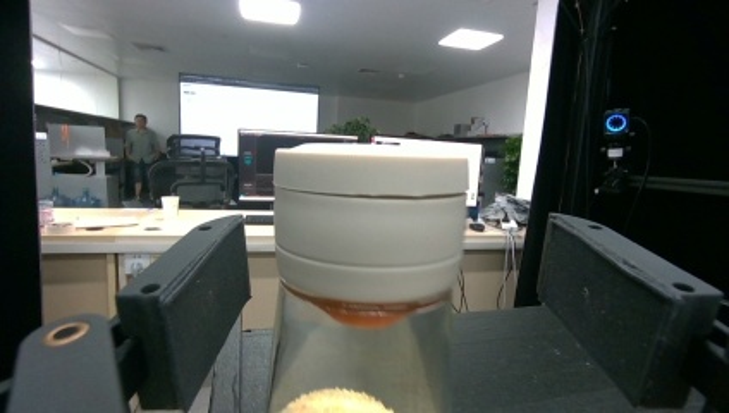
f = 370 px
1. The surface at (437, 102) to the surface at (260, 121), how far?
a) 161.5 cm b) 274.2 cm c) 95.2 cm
b)
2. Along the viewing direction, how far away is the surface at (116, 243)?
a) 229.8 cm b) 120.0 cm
b)
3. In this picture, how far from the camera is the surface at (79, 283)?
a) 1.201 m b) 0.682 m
a)
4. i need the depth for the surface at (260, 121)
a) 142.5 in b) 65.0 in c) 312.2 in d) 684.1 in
a)
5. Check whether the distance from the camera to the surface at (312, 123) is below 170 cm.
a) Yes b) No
b)
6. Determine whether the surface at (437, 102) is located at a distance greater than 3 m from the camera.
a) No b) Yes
b)
